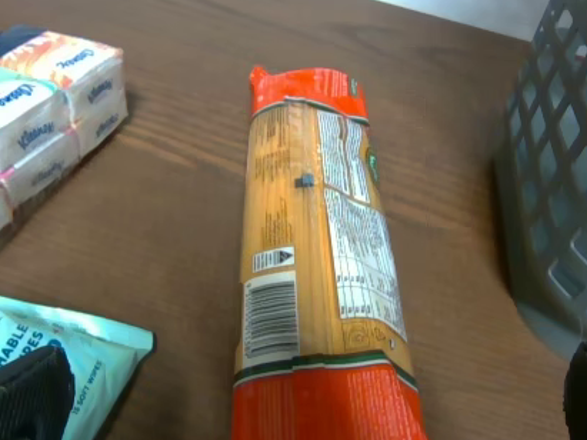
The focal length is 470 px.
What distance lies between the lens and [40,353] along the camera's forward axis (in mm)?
91

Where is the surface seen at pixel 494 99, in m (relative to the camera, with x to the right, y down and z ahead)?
(0.190, -0.114, 0.433)

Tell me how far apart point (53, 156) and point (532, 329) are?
0.286m

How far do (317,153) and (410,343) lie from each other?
119 mm

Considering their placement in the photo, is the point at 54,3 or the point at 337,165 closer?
the point at 337,165

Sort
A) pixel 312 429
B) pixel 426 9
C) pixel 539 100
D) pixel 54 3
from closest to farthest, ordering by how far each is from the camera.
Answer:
pixel 312 429
pixel 539 100
pixel 54 3
pixel 426 9

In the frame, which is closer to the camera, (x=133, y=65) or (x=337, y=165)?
(x=337, y=165)

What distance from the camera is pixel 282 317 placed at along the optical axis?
0.684 ft

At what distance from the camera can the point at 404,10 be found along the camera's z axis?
53.5cm

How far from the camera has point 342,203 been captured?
255 mm

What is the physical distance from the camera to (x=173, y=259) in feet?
0.830

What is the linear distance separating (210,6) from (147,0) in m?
0.060

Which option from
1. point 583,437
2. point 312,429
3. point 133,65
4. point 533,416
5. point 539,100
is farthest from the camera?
point 133,65

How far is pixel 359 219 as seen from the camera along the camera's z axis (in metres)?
0.252

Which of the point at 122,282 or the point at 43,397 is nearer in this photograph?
the point at 43,397

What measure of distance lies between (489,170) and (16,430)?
0.349 m

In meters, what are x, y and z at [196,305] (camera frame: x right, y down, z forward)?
(-0.050, 0.043, 0.238)

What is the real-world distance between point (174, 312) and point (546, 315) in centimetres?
19.6

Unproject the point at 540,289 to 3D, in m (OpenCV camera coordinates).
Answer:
(0.129, 0.036, 0.242)

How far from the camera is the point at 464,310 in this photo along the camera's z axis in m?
0.265

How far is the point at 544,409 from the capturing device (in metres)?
0.085

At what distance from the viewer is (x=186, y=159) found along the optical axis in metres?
0.306

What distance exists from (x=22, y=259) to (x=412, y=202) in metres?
0.237
